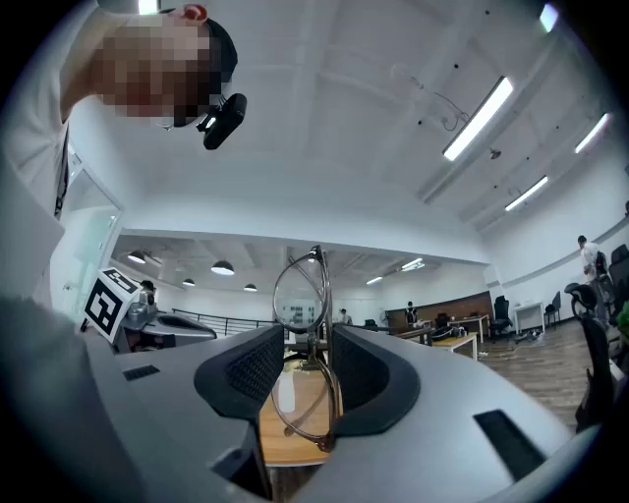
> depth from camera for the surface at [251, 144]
About 7 feet
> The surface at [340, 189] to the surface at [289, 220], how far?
About 4 feet
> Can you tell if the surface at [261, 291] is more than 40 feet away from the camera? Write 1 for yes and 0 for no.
0
